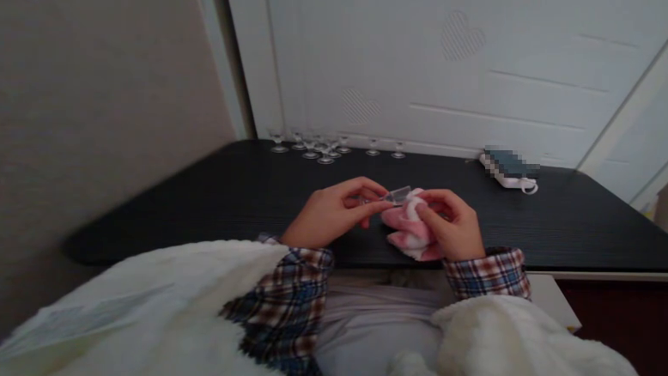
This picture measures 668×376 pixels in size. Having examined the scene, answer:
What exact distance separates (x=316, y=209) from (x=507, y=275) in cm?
21.0

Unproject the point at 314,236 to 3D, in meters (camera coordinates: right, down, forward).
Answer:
(-0.016, 0.062, 0.288)

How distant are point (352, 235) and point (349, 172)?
0.30 metres

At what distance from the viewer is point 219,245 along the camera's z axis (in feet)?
0.73

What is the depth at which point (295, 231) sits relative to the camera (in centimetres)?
29.4

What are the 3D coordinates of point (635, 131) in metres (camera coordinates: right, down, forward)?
(0.651, -0.170, 0.414)

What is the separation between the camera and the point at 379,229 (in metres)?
0.38

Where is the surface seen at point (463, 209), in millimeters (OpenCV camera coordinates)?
(137, 34, 277)

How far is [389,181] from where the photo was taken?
23.49 inches

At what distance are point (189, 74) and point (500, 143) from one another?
572 millimetres

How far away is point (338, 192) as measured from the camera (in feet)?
1.02

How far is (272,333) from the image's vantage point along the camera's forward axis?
10.01 inches

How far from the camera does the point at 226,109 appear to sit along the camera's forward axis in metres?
0.60

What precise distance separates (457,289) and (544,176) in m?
0.48

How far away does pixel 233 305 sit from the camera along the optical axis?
0.27 metres

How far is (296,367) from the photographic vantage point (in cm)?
24.6

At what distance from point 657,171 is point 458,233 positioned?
0.75 m
